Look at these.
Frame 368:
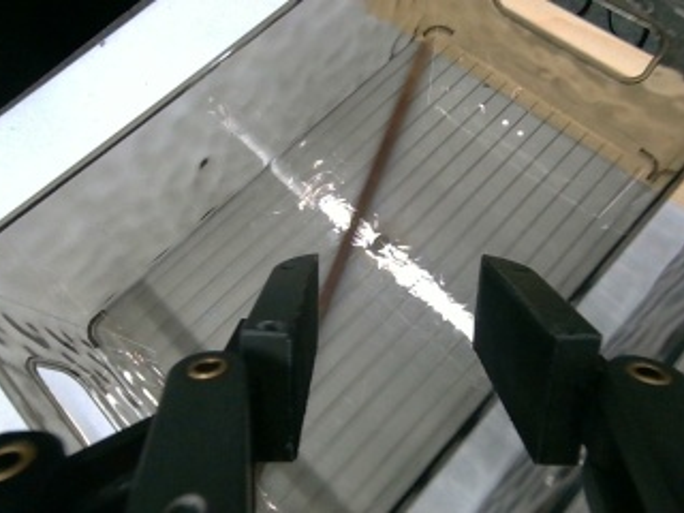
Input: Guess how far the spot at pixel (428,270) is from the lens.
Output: 8.5 in
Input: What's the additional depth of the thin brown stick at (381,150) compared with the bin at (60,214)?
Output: 2.6 in
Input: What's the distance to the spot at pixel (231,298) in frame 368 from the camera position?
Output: 8.7 in
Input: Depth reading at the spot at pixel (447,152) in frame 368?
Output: 9.3 in
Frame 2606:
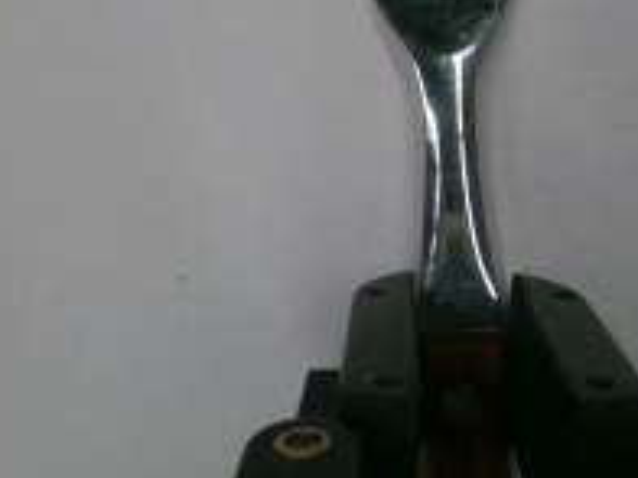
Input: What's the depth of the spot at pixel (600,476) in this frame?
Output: 2.6 in
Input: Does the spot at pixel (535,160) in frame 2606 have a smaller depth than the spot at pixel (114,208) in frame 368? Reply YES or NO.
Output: YES
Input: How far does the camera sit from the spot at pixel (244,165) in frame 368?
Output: 9.2 in
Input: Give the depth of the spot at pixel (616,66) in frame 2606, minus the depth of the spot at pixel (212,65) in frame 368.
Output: -2.8 in
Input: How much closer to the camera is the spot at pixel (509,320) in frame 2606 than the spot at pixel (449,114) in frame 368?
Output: 6.2 in
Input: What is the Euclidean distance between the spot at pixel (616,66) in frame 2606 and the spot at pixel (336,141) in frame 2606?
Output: 1.8 in
